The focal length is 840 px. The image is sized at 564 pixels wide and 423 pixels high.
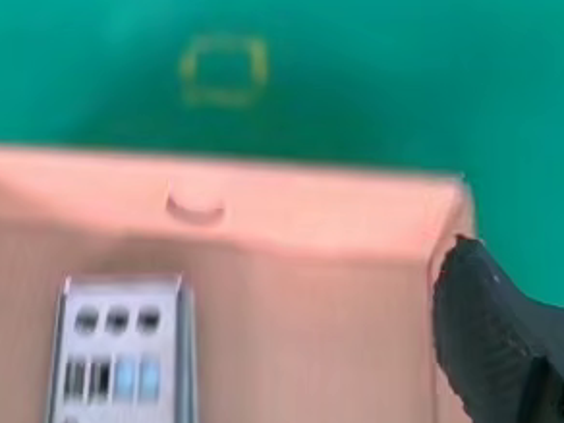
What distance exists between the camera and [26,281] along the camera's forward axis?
298 mm

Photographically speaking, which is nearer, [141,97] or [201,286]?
[201,286]

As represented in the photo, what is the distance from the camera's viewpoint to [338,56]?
14.74 inches

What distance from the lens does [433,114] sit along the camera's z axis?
358mm

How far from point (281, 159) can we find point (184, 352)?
10.2cm

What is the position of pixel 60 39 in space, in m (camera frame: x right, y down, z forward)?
(-0.102, -0.080, 0.377)

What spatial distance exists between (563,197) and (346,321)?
98mm

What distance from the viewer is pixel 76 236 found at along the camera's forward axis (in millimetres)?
309

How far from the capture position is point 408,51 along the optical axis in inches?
14.85

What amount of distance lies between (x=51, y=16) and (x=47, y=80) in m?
0.04

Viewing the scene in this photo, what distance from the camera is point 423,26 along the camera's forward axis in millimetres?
386

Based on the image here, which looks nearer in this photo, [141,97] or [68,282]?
[68,282]

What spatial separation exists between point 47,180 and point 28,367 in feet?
0.22

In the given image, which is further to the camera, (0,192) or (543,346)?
(0,192)

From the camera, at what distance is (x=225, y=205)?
29.4 cm

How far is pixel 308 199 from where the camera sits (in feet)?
0.95

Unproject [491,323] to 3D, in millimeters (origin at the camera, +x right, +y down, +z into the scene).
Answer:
(32, 18, 141)

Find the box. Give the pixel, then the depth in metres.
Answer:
(219,178), 0.281 metres
